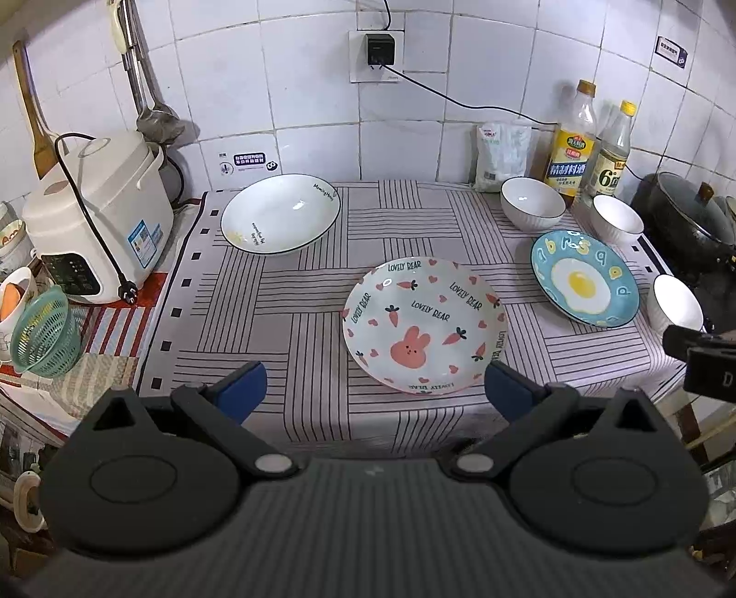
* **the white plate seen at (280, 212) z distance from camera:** 58.5 centimeters
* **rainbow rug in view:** N
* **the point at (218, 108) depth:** 51.2 centimeters
